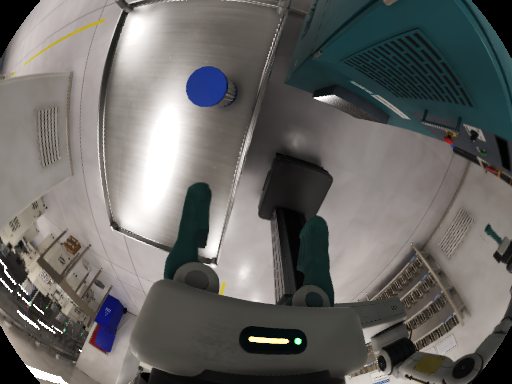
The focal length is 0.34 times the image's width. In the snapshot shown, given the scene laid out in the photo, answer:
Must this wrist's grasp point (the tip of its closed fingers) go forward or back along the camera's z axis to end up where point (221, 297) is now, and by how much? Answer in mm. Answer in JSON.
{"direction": "back", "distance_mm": 80}

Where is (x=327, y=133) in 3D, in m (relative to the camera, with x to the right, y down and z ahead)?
(0.523, -0.428, 1.149)

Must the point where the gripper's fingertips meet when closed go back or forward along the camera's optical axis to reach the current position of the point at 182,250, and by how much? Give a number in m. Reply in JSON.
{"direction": "back", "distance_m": 0.054}

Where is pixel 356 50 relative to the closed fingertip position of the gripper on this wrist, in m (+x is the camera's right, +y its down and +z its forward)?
(0.197, -0.295, 0.100)

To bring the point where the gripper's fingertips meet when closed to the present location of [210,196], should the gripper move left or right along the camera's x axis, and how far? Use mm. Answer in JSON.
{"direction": "left", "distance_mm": 31}

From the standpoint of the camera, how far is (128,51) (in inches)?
10.04

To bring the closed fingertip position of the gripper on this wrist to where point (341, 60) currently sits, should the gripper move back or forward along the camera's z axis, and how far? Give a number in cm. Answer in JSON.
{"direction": "forward", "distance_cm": 17.5}

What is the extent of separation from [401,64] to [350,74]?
211 mm

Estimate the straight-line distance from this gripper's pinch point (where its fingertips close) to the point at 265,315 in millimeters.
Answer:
85

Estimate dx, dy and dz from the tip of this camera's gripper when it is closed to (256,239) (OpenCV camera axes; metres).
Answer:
(0.003, 0.438, 1.492)

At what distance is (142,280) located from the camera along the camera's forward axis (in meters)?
2.19

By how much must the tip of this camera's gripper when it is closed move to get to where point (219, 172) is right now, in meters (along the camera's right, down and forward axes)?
(-0.090, -0.061, 0.286)

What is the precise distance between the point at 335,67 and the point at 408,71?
8.98 inches

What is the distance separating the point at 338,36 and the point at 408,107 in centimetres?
34.0

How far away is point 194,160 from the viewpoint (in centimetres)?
39.6

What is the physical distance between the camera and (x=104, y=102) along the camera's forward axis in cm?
31.1

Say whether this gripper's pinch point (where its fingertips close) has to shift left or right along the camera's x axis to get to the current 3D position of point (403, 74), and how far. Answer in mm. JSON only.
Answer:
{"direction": "right", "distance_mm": 293}

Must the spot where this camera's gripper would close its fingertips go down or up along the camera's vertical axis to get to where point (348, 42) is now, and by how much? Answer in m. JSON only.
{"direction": "up", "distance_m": 0.295}

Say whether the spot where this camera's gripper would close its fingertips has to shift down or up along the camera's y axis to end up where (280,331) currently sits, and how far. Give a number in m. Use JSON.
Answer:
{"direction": "down", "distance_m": 0.023}

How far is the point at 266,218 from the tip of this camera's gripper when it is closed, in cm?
109.3
